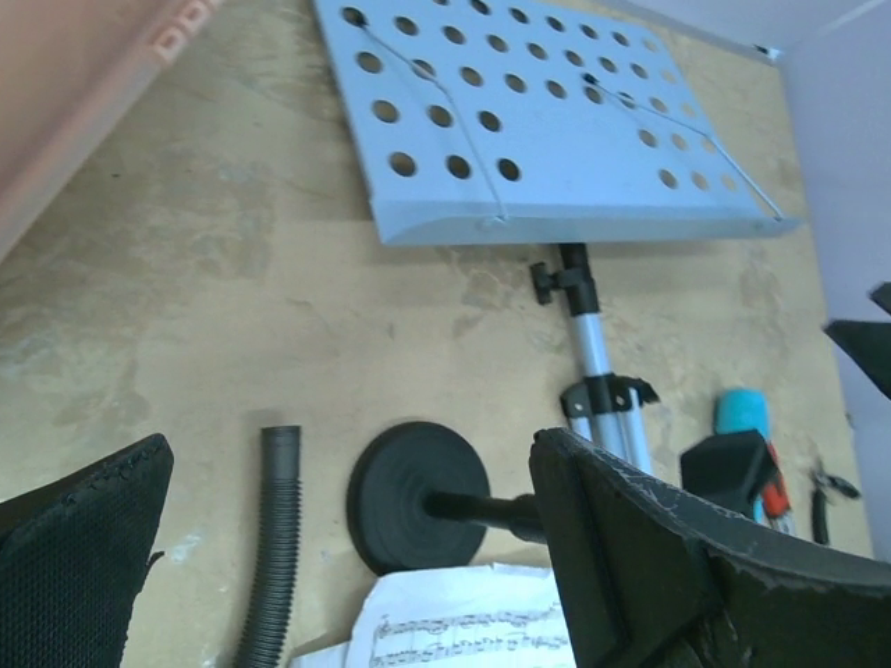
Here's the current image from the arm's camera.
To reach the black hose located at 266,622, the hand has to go left.
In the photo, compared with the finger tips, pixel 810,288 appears higher.
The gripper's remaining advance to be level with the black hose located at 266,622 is 2.6 centimetres.
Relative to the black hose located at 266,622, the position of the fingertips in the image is higher.
